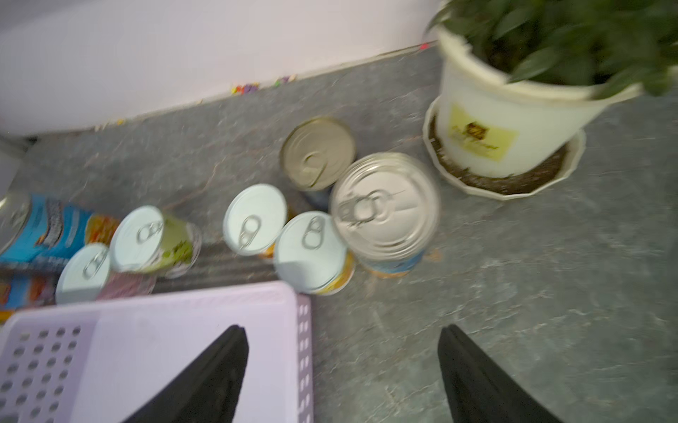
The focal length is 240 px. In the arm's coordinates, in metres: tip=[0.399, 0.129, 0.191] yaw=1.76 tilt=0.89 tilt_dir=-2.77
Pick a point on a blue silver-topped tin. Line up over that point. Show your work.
Blue silver-topped tin: at (385, 205)
Where the gripper would land: (376, 324)
Gap right in the image ≈ 0.020 m
Gap up in the image ≈ 0.084 m
Image right, in the arm's axes = (cos(yaw), sin(yaw)) = (cos(1.76), sin(1.76)) = (-0.188, 0.982)
Image up, in the arm's axes = (-sin(yaw), cos(yaw)) = (-0.982, -0.188)
Move = gap right · image right + gap up · image up = 0.020 · (-0.188, 0.982) + 0.084 · (-0.982, -0.188) = (-0.086, 0.004) m
Target = tip + move = (0.399, 0.129) + (-0.086, 0.004) = (0.313, 0.133) m
Length of the move = √((-0.086)² + 0.004²) = 0.086 m
Lined up before the move (within 0.02 m)? 0.086 ≥ 0.02, so no
